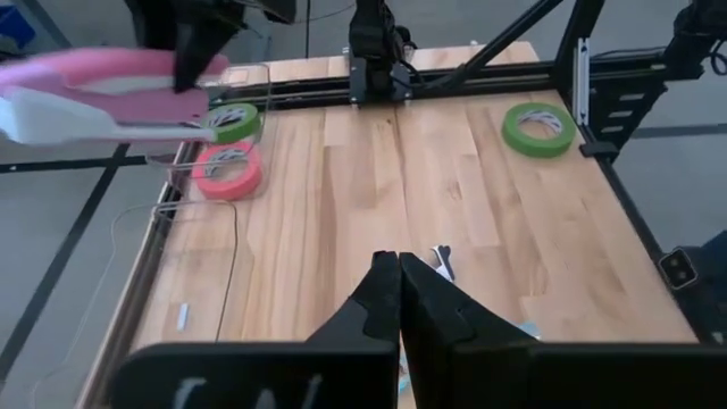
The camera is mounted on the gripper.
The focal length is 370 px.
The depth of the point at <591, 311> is 18.7 in.
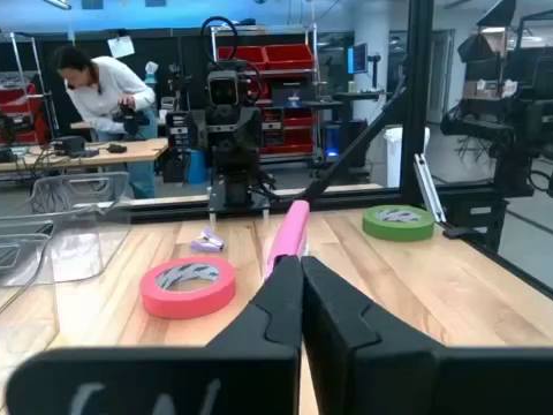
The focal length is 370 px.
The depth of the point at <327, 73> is 182.8 in.
